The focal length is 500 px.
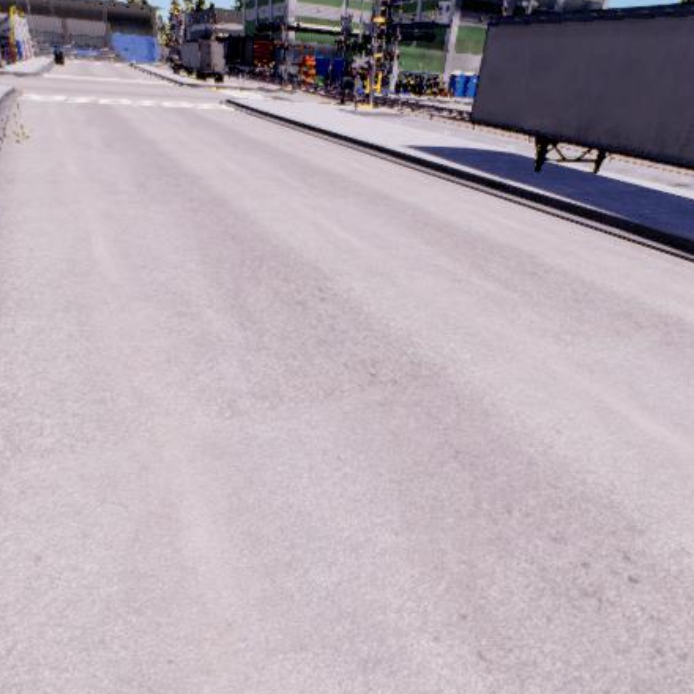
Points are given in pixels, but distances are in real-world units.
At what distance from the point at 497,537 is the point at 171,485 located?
2.10m

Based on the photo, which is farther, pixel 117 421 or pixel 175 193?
pixel 175 193

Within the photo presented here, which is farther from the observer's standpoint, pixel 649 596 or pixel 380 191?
pixel 380 191

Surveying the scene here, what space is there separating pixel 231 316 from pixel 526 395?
3116 millimetres

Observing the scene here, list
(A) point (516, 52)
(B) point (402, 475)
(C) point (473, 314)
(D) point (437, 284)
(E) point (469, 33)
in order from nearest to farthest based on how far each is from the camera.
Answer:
1. (B) point (402, 475)
2. (C) point (473, 314)
3. (D) point (437, 284)
4. (A) point (516, 52)
5. (E) point (469, 33)

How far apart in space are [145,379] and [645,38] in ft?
42.2

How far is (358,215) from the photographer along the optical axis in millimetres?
9911

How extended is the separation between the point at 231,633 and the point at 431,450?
195 centimetres

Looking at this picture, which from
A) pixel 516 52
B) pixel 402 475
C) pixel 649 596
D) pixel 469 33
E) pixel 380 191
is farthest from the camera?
pixel 469 33

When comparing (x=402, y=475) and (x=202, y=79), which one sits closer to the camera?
(x=402, y=475)

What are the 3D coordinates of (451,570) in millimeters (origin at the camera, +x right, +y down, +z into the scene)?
(595, 1281, 2841)

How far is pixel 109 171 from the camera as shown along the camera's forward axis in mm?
11582

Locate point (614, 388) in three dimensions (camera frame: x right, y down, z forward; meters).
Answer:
(2.52, 0.41, 4.86)

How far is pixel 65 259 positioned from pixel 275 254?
2.78 meters

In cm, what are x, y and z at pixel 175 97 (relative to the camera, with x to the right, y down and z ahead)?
(-1122, -1621, 3347)

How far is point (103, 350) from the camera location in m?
4.61

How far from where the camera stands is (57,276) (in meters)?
6.02

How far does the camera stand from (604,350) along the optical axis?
5574mm

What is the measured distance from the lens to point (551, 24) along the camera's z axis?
13766mm

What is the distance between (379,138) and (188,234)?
13.5 m

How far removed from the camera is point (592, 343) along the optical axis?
5721 mm

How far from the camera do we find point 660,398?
478cm

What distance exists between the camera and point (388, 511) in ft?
10.5
